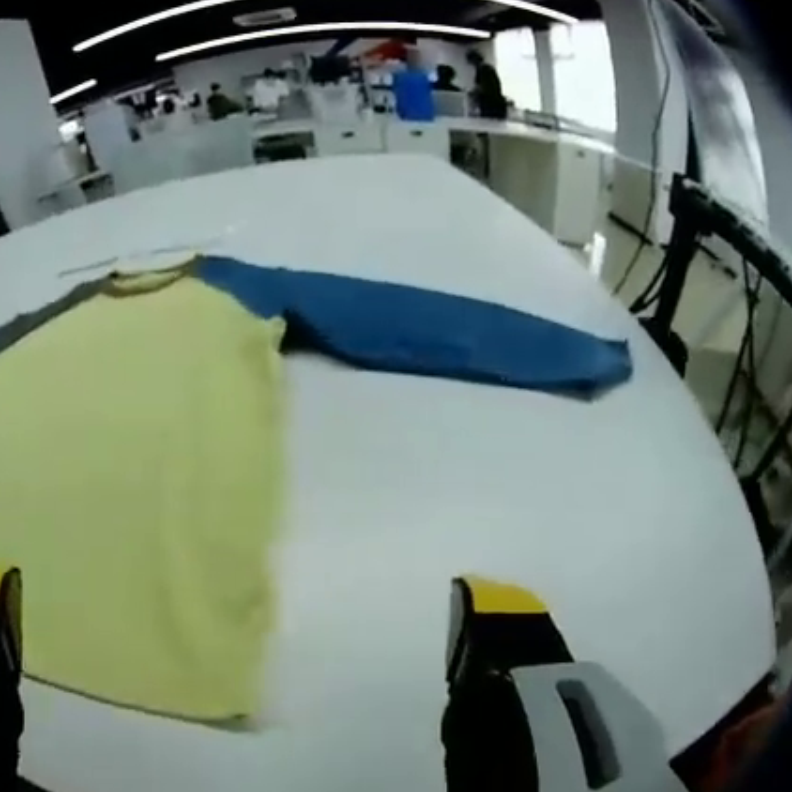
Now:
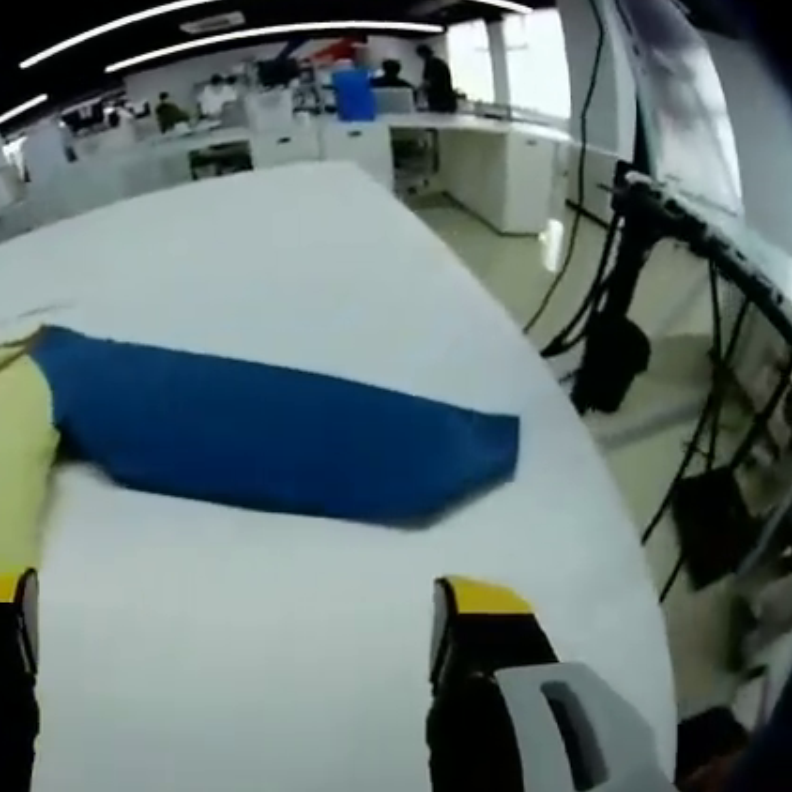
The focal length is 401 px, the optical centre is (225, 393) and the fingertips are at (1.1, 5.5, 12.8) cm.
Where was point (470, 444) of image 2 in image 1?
[599, 349]
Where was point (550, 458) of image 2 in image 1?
[655, 377]
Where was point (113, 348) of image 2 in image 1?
[289, 273]
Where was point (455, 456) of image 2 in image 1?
[588, 357]
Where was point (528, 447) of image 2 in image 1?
[637, 364]
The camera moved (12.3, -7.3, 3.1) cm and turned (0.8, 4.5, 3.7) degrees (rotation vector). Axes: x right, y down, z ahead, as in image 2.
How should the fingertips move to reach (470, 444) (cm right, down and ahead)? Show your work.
In image 1: (599, 349)
Lens distortion: too large to triangulate
Estimated depth ≈ 18.5 cm
Right of the camera ≈ 13.2 cm
Down from the camera ≈ 2.7 cm
Offset = (right, down, depth) - fingertips = (13.2, 2.7, 18.5) - (1.1, 5.5, 12.8) = (12.1, -2.8, 5.7) cm
If I closed now, would that point be between the fingertips? no
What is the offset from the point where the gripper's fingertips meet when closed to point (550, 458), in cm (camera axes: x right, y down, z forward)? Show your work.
In image 1: (655, 377)
Lens distortion: too large to triangulate
Estimated depth ≈ 16.8 cm
Right of the camera ≈ 18.3 cm
Down from the camera ≈ 3.7 cm
Offset = (right, down, depth) - fingertips = (18.3, 3.7, 16.8) - (1.1, 5.5, 12.8) = (17.2, -1.8, 4.0) cm
If I closed now, would that point be between the fingertips? no
